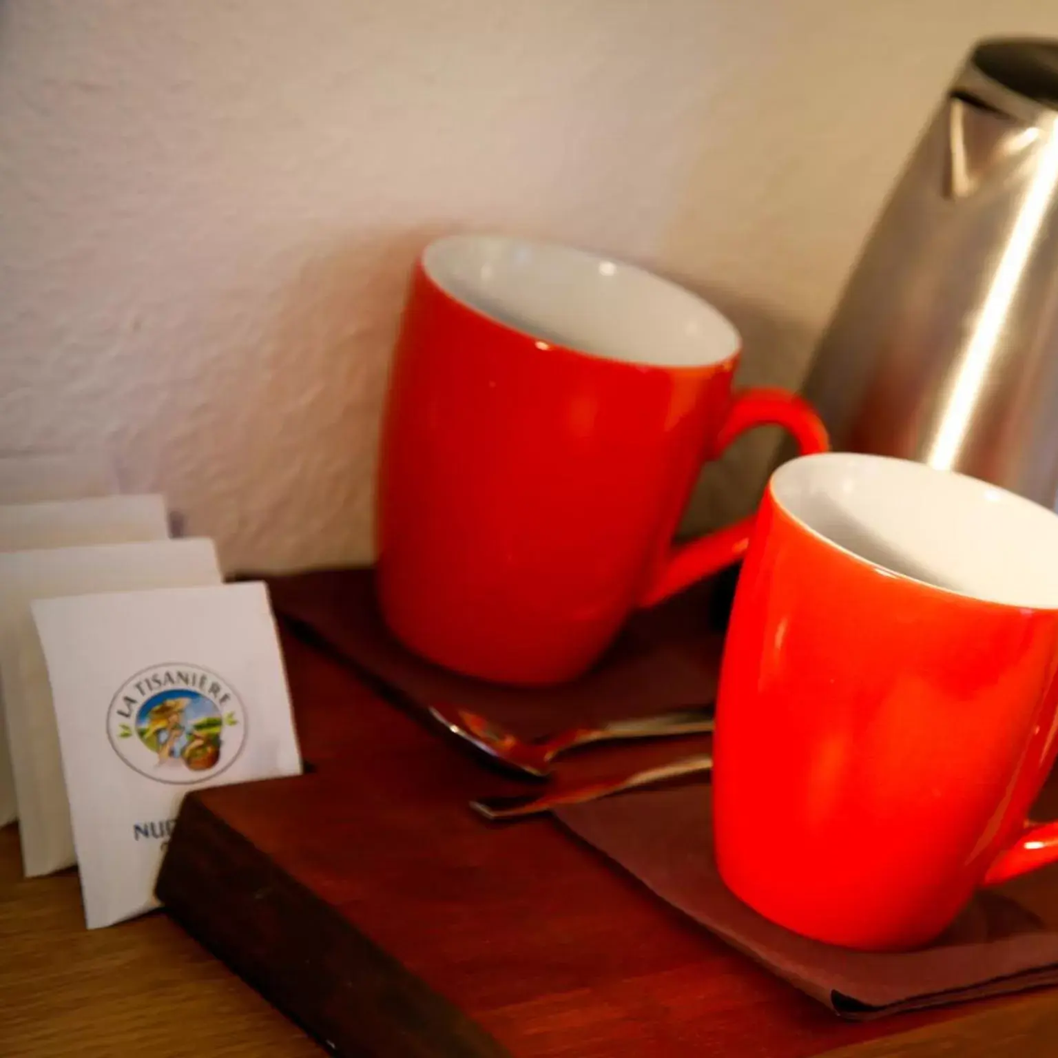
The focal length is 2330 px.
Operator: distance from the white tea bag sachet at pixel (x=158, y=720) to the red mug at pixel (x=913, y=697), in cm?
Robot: Around 17.3 cm.
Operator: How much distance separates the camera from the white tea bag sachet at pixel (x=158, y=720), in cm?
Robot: About 52.9 cm from the camera.
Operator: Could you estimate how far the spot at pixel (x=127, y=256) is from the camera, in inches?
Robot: I'd estimate 22.6 in.
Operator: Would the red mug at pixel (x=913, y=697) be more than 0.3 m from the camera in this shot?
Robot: yes
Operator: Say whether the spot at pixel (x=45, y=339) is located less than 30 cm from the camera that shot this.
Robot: no
